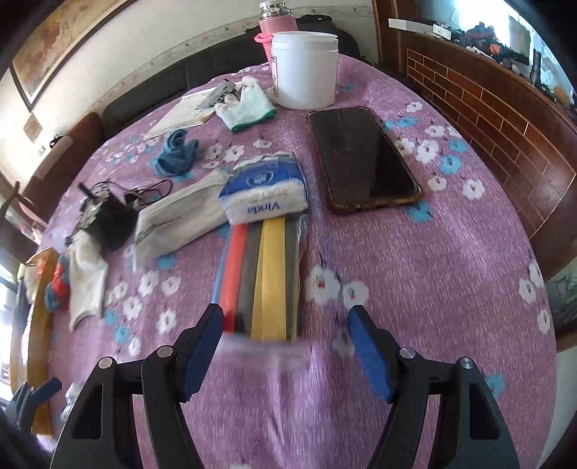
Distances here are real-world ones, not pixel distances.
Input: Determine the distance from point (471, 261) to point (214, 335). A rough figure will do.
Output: ~17 cm
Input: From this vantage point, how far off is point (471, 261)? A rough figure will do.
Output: ~11 cm
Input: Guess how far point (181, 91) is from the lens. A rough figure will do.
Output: ~105 cm
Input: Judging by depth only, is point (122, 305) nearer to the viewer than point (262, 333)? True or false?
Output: false
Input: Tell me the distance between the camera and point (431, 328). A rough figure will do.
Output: ~11 cm
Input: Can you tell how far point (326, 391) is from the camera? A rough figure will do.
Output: ~10 cm
